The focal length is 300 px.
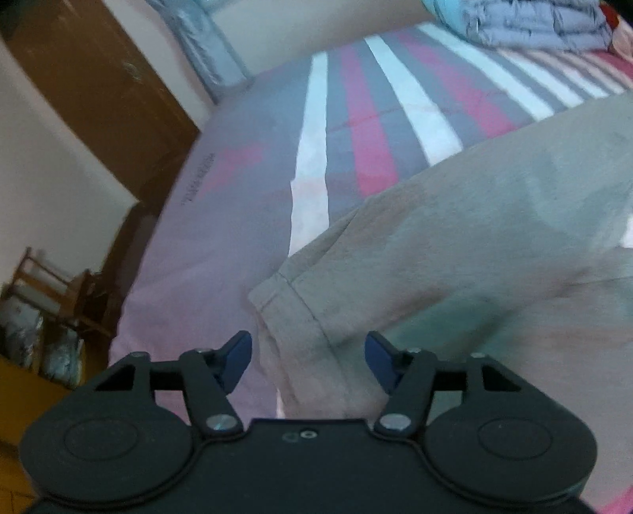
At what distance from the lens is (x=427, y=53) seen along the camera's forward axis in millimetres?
553

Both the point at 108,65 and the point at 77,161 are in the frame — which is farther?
the point at 77,161

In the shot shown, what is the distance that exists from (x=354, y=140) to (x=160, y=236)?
1.343 ft

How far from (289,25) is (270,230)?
1.387 metres

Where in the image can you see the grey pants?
[455,277]

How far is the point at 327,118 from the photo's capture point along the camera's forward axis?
1.692ft

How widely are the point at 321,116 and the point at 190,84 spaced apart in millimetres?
1346

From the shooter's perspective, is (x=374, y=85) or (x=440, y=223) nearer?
(x=440, y=223)

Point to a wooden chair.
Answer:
(52, 293)

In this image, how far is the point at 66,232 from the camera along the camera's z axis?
1.472 meters

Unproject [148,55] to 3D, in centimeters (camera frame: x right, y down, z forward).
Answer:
(-95.0, -125.6, 114.4)

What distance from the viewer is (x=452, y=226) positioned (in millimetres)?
258

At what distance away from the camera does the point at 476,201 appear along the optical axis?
261 millimetres

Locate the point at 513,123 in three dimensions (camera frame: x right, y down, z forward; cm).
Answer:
(30.5, -22.0, 31.7)

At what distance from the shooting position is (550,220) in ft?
0.696

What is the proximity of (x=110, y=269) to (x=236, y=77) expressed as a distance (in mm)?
1526

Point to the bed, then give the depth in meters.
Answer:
[356, 131], 0.447 meters

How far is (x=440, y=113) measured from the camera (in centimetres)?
39.0

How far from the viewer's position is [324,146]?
1.504ft

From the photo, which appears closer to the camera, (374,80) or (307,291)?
(307,291)
